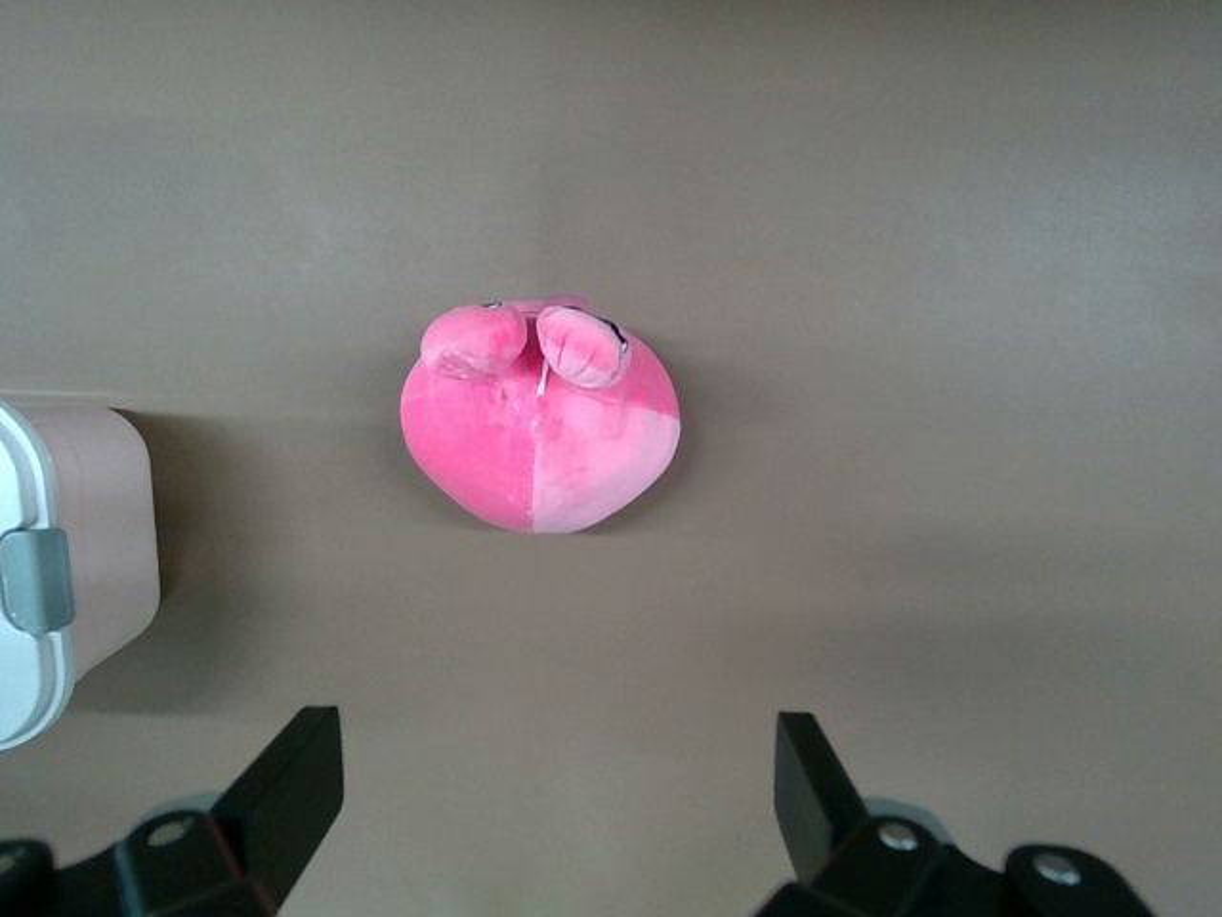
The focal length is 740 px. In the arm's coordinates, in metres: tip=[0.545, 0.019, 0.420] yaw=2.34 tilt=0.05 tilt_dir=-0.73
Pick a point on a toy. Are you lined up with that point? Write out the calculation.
Toy: pixel (537, 409)
Going straight down, the gripper lands at: (620, 492)
Offset right in the image ≈ -0.046 m
Offset up in the image ≈ 0.057 m
Image right, in the arm's axes = (cos(yaw), sin(yaw)) = (cos(2.34), sin(2.34)) = (-0.696, 0.718)
Image up, in the arm's axes = (-sin(yaw), cos(yaw)) = (-0.718, -0.696)
Move = offset right · image right + offset up · image up = -0.046 · (-0.696, 0.718) + 0.057 · (-0.718, -0.696) = (-0.009, -0.073) m
Goal = tip + move = (0.545, 0.019) + (-0.009, -0.073) = (0.536, -0.054) m
Distance to move = √((-0.009)² + (-0.073)²) = 0.074 m
Lined up (within 0.02 m)? 0.074 ≥ 0.02, so no
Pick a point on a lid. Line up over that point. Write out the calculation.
Lid: pixel (35, 577)
Going straight down, the gripper lands at: (620, 492)
Offset right in the image ≈ -0.349 m
Offset up in the image ≈ -0.039 m
Image right, in the arm's axes = (cos(yaw), sin(yaw)) = (cos(2.34), sin(2.34)) = (-0.696, 0.718)
Image up, in the arm's axes = (-sin(yaw), cos(yaw)) = (-0.718, -0.696)
Move = offset right · image right + offset up · image up = -0.349 · (-0.696, 0.718) + (-0.039) · (-0.718, -0.696) = (0.271, -0.223) m
Goal = tip + move = (0.545, 0.019) + (0.271, -0.223) = (0.816, -0.204) m
Distance to move = √(0.271² + (-0.223)²) = 0.351 m
Lined up before the move (within 0.02 m)? 0.351 ≥ 0.02, so no
